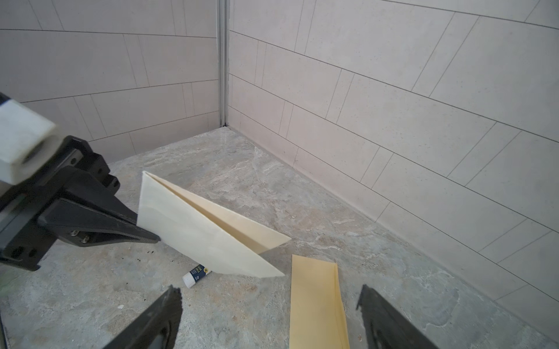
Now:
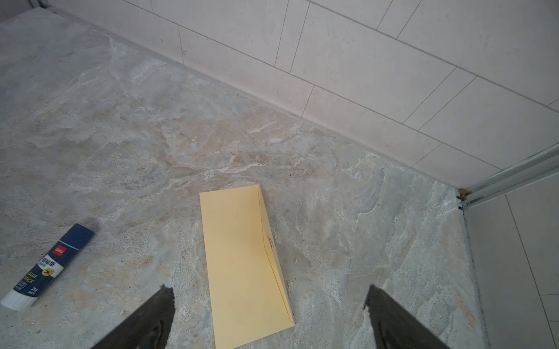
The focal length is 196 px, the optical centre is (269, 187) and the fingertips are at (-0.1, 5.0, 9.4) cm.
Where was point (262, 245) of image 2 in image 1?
[333, 313]
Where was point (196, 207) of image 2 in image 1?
[289, 264]
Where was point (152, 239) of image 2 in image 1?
[258, 274]
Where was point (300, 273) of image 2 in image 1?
out of view
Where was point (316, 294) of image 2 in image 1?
out of view
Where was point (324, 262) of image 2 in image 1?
out of view
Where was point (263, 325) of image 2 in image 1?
out of view
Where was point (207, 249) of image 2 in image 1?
[291, 297]
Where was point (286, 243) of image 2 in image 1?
[353, 320]
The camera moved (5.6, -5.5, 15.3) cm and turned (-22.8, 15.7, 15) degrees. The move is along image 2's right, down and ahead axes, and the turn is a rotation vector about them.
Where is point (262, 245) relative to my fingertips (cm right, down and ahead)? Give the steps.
In image 1: (333, 313)
Lens distortion: small, but non-square pixels can throw off triangulation
Depth ≈ 32.5 cm
Right of the camera ≈ -1.2 cm
Down from the camera ≈ 8.9 cm
Offset = (right, down, depth) - fingertips = (-1.2, 8.9, 32.5) - (-0.1, 5.0, 9.4) = (-1.1, 3.9, 23.1) cm
Would the fingertips close on that exact spot? no
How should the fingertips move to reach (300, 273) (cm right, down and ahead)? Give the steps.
In image 1: out of view, so can't triangulate
Depth ≈ 31.7 cm
Right of the camera ≈ 5.0 cm
Down from the camera ≈ 12.9 cm
Offset = (right, down, depth) - fingertips = (5.0, 12.9, 31.7) - (-0.1, 5.0, 9.4) = (5.1, 7.9, 22.3) cm
Would the fingertips close on that exact spot? no
